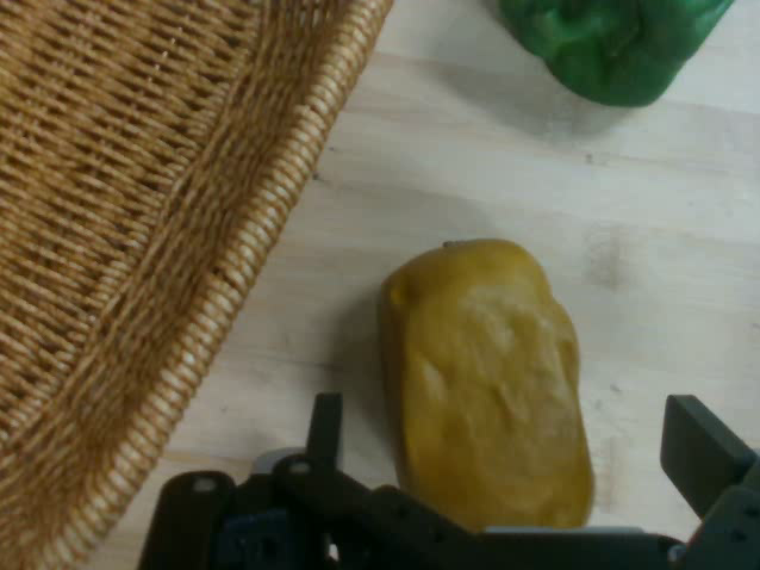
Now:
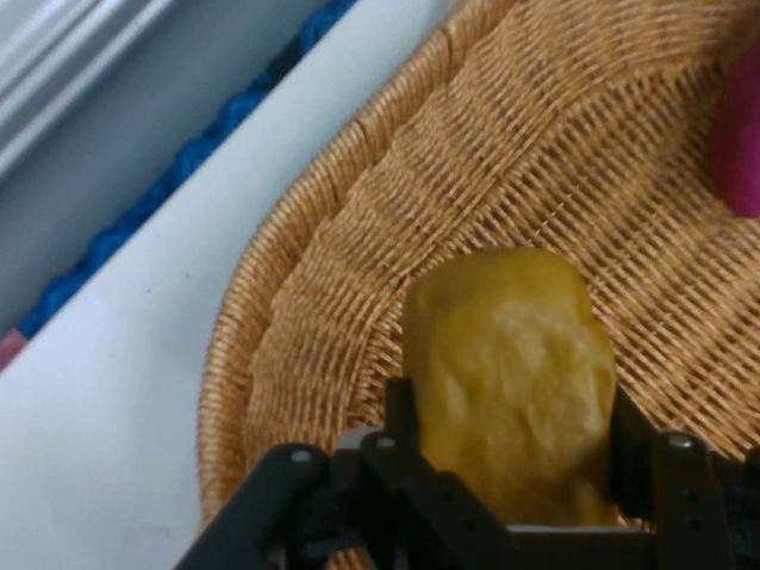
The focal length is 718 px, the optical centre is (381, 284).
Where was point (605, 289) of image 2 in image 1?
out of view
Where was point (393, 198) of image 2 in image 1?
out of view
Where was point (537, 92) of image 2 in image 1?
out of view
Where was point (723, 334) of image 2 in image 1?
[18, 78]
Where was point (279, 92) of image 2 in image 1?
out of view
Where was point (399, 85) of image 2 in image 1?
out of view
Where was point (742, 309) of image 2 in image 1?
[38, 43]
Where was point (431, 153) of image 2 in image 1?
out of view
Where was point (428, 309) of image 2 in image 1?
moved
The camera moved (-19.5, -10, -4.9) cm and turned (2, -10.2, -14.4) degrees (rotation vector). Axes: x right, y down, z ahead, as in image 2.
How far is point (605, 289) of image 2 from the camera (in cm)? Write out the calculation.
Match in image 1: out of view, so can't triangulate
Depth by eye: about 30.4 cm
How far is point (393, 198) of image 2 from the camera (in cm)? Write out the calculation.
Match in image 1: out of view, so can't triangulate
Depth by eye: about 29.4 cm
